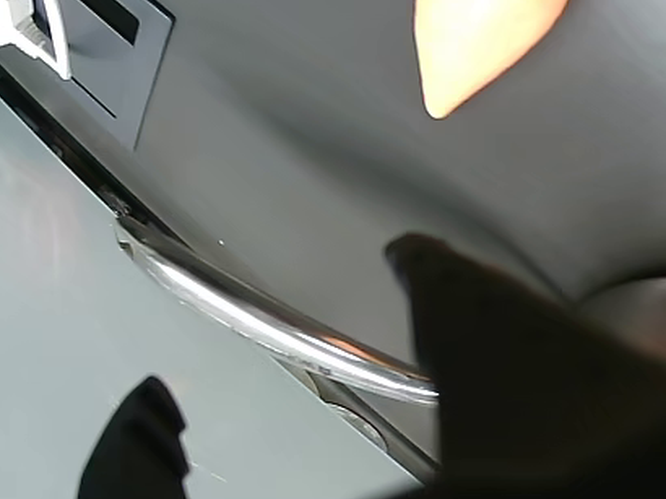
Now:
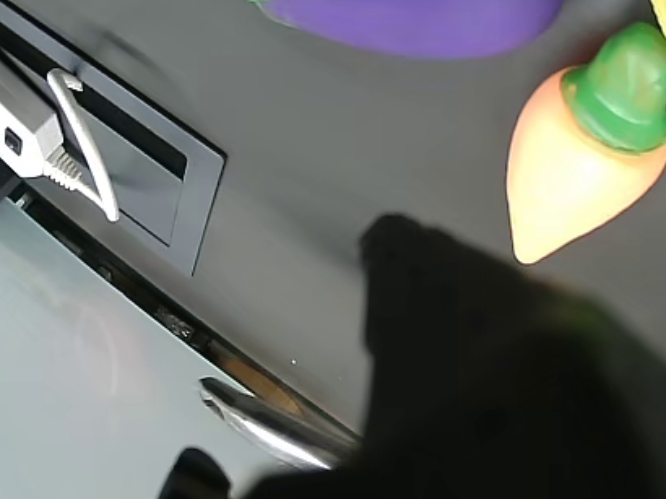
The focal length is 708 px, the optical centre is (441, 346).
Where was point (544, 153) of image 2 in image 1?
out of view
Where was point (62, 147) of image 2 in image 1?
[31, 17]
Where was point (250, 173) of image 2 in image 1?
[195, 36]
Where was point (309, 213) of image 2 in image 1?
[244, 76]
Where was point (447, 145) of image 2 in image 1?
[373, 0]
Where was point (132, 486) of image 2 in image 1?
[53, 358]
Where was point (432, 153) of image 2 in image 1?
[359, 8]
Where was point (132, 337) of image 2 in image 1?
[74, 214]
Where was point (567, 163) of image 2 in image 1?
out of view
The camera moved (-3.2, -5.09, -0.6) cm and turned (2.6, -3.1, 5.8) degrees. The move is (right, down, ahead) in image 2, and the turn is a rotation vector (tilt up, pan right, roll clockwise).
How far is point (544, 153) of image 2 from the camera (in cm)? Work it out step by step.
In image 1: out of view, so can't triangulate
Depth ≈ 21.9 cm
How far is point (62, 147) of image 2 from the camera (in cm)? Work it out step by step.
In image 1: (31, 17)
Lens distortion: too large to triangulate
Depth ≈ 41.3 cm
